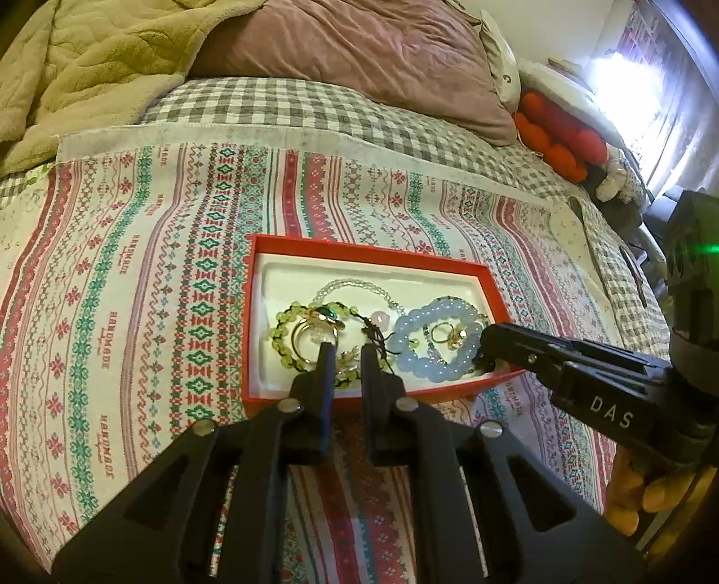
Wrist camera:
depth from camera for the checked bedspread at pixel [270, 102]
11.3 inches

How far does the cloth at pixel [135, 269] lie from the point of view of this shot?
6.3 inches

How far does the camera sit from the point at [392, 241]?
10.1 inches

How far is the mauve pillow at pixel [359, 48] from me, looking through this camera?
15.7 inches

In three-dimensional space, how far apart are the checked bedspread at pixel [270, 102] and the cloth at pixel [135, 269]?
10.2 inches

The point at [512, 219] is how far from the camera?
15.1 inches

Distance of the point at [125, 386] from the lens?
4.6 inches

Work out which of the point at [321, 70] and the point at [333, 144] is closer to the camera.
the point at [333, 144]

